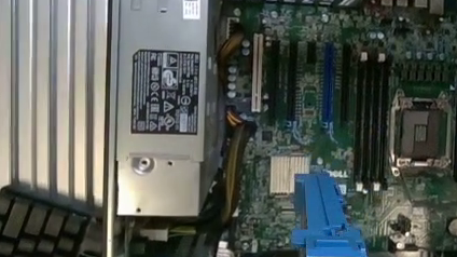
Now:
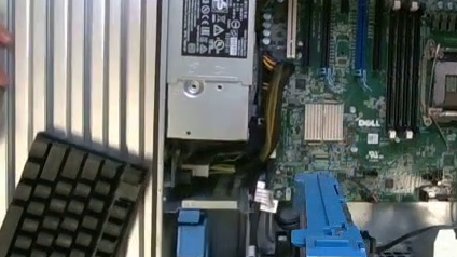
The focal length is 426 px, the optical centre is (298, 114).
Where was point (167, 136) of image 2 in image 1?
[117, 213]
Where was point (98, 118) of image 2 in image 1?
[64, 171]
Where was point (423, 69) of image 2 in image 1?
[391, 119]
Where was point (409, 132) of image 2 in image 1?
[376, 184]
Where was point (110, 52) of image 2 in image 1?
[75, 104]
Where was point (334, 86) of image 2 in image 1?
[301, 138]
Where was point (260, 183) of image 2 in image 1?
[222, 242]
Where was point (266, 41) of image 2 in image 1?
[232, 94]
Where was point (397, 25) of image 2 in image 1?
[364, 76]
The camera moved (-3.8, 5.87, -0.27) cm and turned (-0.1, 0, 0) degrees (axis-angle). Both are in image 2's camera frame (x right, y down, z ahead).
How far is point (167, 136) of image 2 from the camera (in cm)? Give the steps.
Same point in image 1: (117, 213)
Lens distortion: small
Corrected for the turn = (117, 213) rotated by (0.1, 0, 0) degrees = (117, 212)
Disparity in y = 212 - 136 = 76 px
Pixels from centre = 212 - 114 = 98 px
Depth = (focal length * move down - pixels from centre * move ahead) / disparity = (426 * 5.87 - 98 * (-0.27)) / 76 = (2500.62 - (-26.46)) / 76 = 2527.08 / 76 = 33.3 cm
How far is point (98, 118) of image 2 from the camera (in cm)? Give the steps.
Same point in image 1: (64, 171)
Lens distortion: small
Corrected for the turn = (64, 171) rotated by (0.1, 0, 0) degrees = (64, 170)
Disparity in y = 170 - 118 = 52 px
Pixels from centre = 170 - 114 = 56 px
Depth = (focal length * move down - pixels from centre * move ahead) / disparity = (426 * 5.87 - 56 * (-0.27)) / 52 = (2500.62 - (-15.12)) / 52 = 2515.74 / 52 = 48.4 cm
